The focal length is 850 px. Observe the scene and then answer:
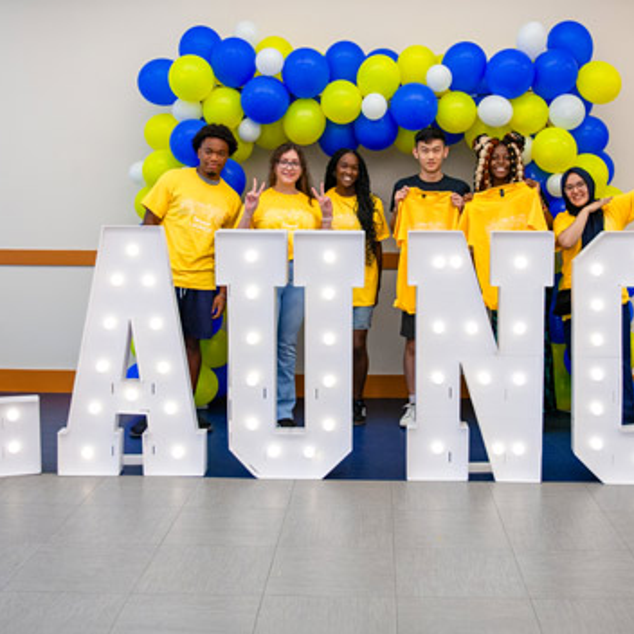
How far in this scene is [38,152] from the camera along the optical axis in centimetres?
513

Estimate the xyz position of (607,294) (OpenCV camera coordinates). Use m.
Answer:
(1.08, -0.08, 3.06)

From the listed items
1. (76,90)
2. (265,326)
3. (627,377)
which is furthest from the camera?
(76,90)

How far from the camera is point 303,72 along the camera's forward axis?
13.4 ft

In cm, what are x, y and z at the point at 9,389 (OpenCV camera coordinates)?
(-180, 42, 527)

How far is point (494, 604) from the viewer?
233cm

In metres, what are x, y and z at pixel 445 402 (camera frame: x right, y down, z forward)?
(0.49, 0.32, 3.19)

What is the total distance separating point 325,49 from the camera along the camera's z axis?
4.78 meters

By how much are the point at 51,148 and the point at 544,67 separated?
290 centimetres

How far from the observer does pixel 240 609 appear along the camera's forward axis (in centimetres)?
236

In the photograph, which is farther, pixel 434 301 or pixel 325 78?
pixel 325 78

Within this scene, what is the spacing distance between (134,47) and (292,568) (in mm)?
3454

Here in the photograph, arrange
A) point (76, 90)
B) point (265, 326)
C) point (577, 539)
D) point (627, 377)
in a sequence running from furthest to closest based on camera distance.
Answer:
point (76, 90), point (627, 377), point (265, 326), point (577, 539)

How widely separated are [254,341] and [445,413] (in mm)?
767

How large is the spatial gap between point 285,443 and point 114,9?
300 centimetres

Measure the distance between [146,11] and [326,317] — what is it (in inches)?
106

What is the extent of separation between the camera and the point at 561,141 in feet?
13.4

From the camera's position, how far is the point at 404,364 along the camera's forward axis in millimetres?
4668

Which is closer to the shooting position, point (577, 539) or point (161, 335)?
point (577, 539)

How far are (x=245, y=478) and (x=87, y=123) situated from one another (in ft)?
8.74

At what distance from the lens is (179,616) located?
7.69 feet

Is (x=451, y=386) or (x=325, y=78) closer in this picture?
(x=451, y=386)

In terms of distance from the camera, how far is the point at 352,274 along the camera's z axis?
3166 mm
